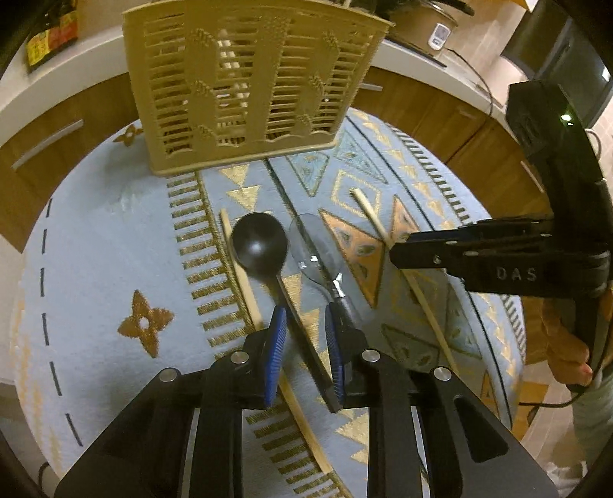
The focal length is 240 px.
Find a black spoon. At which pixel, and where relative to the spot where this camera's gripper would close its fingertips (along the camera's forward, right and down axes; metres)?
(260, 245), offset (0.016, -0.029, -0.040)

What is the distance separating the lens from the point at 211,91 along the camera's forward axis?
0.391ft

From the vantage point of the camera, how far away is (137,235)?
14.2 cm

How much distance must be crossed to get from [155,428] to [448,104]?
0.742 m

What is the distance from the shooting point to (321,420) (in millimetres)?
122

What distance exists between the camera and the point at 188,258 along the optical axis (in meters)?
0.146

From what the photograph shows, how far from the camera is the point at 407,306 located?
171mm

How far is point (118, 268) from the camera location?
12.8 cm

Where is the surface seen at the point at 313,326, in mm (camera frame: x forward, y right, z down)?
(148, 4, 47)

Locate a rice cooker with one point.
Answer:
(425, 27)

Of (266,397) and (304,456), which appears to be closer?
(266,397)

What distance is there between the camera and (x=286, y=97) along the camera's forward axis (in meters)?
0.148

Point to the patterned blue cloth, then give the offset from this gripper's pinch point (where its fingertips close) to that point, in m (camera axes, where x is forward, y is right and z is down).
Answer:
(114,238), offset (0.005, -0.146, -0.047)

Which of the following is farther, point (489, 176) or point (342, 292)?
point (489, 176)

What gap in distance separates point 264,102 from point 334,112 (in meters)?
0.069

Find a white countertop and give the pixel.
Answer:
(50, 64)

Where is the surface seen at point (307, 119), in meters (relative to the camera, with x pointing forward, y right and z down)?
(0.180, 0.001, -0.116)

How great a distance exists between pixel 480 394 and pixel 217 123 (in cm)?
33.0

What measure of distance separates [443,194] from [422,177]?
0.034 m

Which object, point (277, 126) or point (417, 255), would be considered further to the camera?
point (277, 126)

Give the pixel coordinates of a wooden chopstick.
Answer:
(245, 283)

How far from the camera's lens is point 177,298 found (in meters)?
0.133

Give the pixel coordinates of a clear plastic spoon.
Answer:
(315,245)
